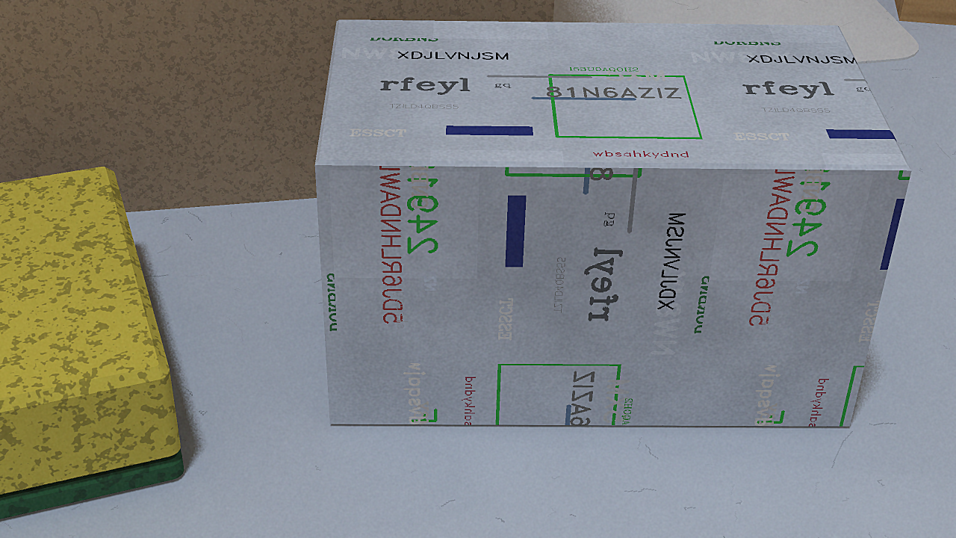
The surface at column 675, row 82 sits 307 mm from the camera.
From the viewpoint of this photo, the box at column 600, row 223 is 287 mm away.
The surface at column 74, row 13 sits 352 mm from the camera.
